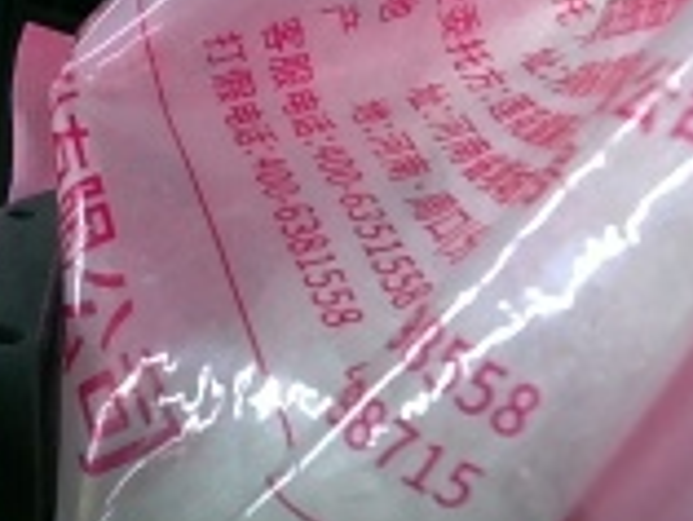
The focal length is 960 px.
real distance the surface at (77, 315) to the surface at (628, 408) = 1.9 in.
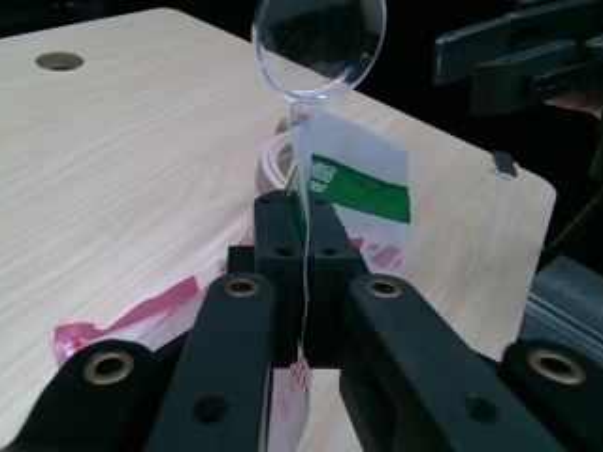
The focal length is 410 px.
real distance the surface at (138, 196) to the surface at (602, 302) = 60.1 in.
